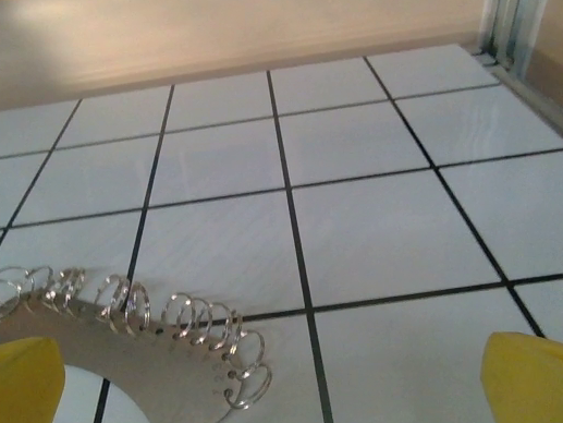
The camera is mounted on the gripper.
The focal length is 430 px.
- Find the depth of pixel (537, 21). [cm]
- It's about 43.5 cm away.
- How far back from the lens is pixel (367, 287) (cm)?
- Depth: 22.7 cm.
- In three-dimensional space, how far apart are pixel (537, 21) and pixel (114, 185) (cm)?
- Just about 43.5 cm.
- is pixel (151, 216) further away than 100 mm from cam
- Yes.
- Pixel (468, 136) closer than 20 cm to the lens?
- No.
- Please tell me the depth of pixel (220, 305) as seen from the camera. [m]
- Maybe 0.227 m.
